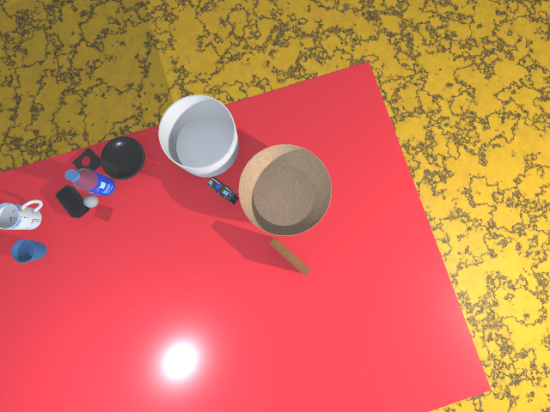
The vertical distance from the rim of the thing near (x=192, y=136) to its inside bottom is 13.2 cm.
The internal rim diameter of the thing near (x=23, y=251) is 6.2 cm.
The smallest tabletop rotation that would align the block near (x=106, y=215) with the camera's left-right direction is 74°.
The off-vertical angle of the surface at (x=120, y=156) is 89°.
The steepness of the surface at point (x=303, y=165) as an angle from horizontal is 66°.
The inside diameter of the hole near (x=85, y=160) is 3.2 cm.
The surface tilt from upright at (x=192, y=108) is 2°.
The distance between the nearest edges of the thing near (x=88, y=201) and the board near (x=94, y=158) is 6.2 cm.
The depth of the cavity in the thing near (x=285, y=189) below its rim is 10.6 cm.
